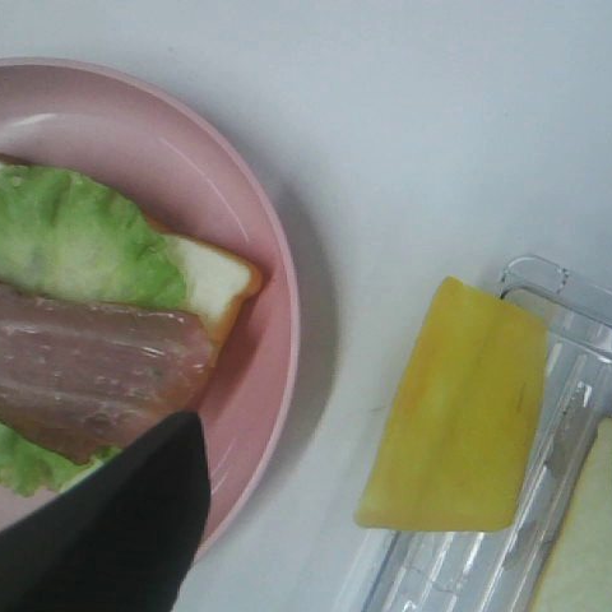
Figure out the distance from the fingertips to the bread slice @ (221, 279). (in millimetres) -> ~138 mm
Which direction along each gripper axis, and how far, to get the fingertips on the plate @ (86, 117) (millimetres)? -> 120 mm left, 43 mm up, 158 mm forward
